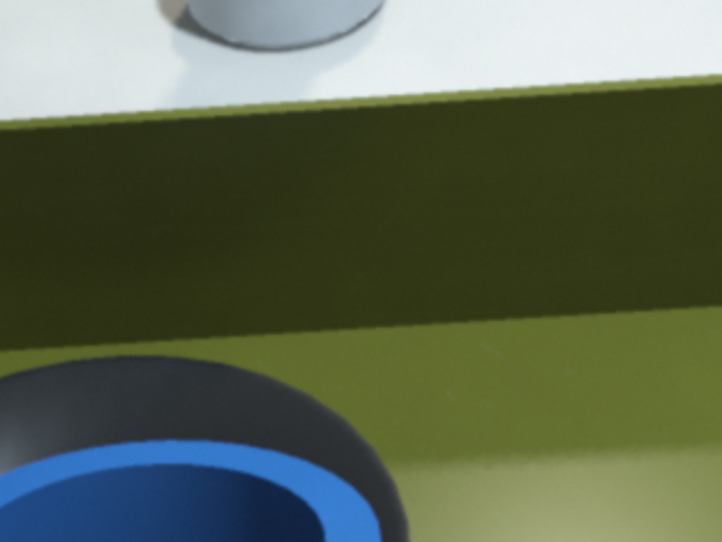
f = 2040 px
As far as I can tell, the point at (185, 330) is 55.4 cm from the camera.
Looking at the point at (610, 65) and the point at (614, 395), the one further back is the point at (610, 65).
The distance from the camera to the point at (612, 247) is 53.4 cm.
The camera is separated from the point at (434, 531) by 49.1 cm.
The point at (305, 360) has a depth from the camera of 54.5 cm.
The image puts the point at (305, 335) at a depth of 55.3 cm.
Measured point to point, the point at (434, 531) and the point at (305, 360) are 7.4 cm apart.
